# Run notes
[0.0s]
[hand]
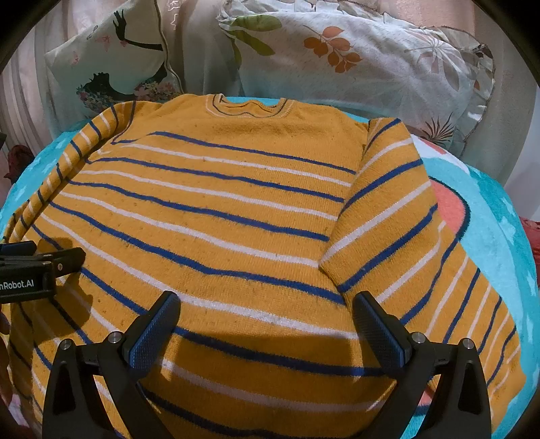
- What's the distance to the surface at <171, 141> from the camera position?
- Roughly 179 millimeters.
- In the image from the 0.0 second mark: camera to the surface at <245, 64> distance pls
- Roughly 264 millimeters.
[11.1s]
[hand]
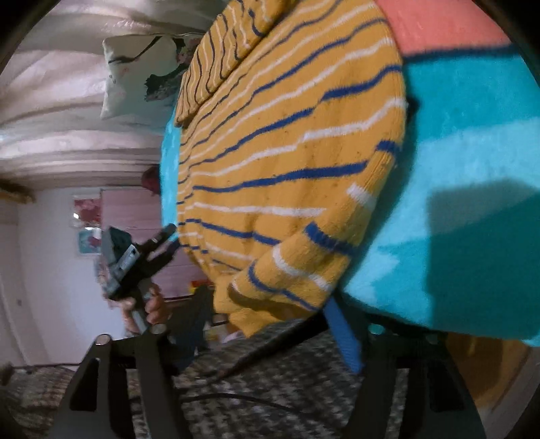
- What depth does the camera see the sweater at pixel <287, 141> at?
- Roughly 113 millimeters.
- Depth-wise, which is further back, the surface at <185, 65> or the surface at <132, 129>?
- The surface at <132, 129>.
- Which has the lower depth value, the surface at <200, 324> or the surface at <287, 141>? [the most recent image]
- The surface at <200, 324>.
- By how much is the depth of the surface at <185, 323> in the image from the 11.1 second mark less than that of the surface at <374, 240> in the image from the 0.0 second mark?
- 25 millimeters.
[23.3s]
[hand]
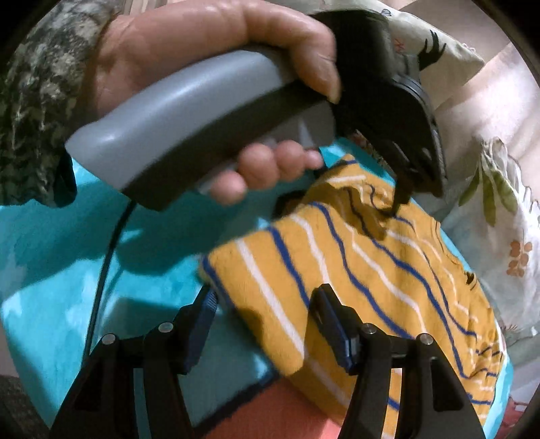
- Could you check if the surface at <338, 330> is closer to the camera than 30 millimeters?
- No.
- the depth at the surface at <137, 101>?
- Roughly 39 millimeters.
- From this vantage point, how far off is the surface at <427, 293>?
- Roughly 119 millimeters.
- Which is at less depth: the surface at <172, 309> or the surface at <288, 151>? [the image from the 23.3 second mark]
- The surface at <288, 151>.
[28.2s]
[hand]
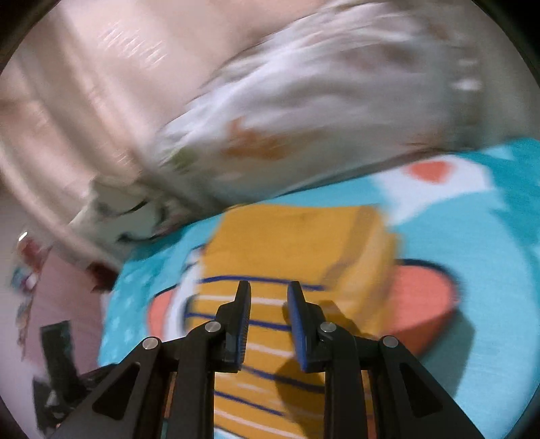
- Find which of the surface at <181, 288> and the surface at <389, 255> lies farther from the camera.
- The surface at <181, 288>.
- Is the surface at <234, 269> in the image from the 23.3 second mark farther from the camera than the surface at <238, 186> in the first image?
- No.
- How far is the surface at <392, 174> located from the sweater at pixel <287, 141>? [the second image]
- Roughly 64 millimeters.
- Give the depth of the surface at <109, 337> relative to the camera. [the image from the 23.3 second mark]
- Roughly 58 millimeters.
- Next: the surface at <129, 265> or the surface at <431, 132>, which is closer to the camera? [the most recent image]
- The surface at <431, 132>.
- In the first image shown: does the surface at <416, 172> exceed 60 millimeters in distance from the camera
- Yes.
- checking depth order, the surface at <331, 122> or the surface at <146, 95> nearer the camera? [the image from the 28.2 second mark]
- The surface at <331, 122>.
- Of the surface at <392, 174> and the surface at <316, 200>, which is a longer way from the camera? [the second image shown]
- The surface at <316, 200>.
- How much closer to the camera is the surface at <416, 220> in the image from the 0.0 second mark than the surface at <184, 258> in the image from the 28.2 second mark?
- 315 millimeters.
